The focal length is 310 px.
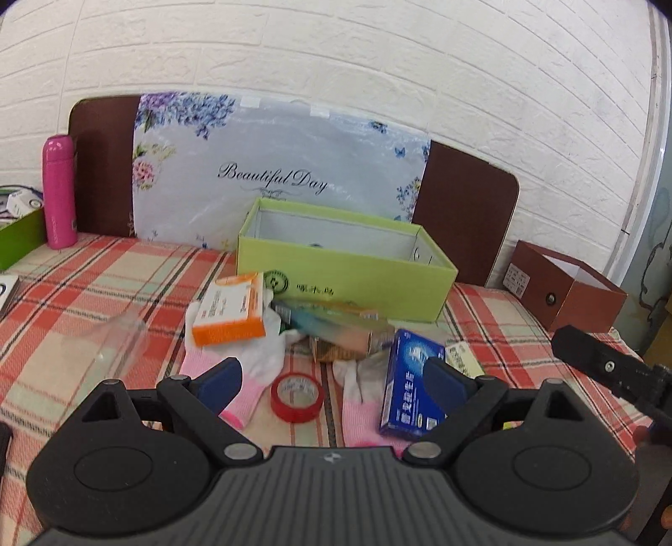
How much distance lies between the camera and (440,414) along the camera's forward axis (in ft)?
0.80

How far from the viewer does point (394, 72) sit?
1.359 feet

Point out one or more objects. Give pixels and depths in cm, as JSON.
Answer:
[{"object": "red tape roll", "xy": [297, 397], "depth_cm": 25.3}, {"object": "worktop", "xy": [97, 294], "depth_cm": 31.7}]

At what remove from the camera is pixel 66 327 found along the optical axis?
0.25 m

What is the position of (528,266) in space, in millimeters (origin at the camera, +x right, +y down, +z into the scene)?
(394, -35, 536)

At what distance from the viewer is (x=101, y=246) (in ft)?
1.37

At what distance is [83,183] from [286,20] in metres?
0.45

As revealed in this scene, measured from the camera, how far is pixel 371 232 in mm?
511

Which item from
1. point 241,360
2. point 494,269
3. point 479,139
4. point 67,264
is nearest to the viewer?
point 241,360

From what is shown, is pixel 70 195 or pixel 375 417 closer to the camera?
pixel 375 417

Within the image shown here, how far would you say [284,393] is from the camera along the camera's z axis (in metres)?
0.26

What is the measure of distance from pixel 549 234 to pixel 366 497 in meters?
0.75

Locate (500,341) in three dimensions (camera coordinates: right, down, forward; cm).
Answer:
(25.8, 8.8, 42.3)

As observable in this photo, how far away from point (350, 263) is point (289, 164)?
0.662 ft

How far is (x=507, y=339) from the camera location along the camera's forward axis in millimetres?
430

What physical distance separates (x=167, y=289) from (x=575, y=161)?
826 millimetres

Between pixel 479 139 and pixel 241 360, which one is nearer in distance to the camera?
pixel 241 360

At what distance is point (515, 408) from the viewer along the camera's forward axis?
0.08 metres
